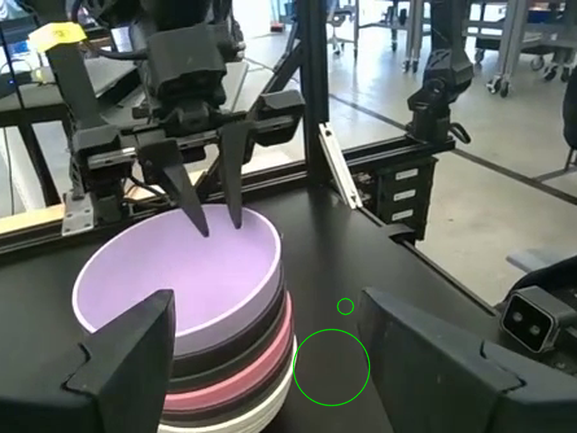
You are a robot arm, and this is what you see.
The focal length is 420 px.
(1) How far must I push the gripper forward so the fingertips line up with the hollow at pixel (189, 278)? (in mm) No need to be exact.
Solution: 228 mm
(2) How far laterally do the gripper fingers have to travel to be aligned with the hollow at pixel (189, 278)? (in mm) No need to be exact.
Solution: Left 45 mm
